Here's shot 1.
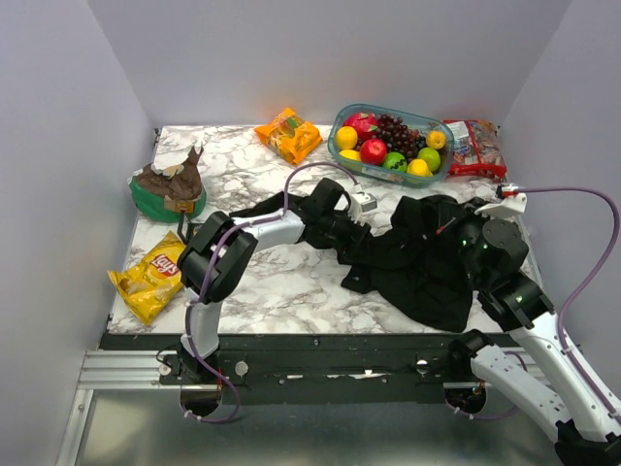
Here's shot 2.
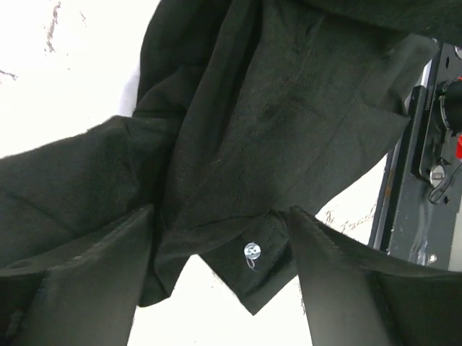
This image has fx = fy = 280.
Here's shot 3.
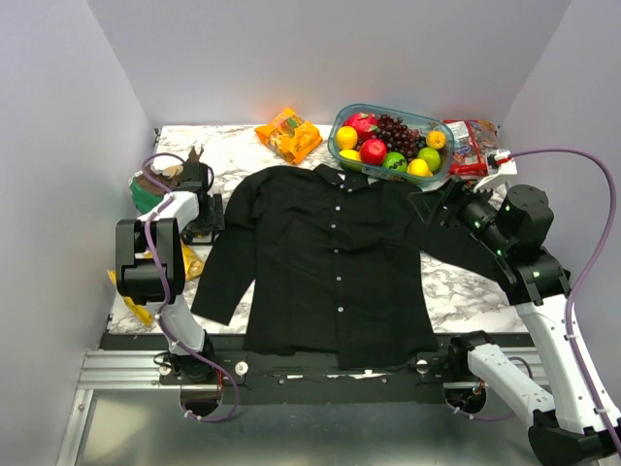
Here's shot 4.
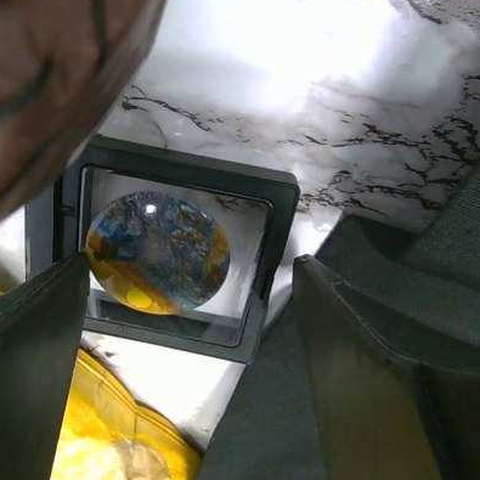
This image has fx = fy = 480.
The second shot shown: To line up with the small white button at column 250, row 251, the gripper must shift right.
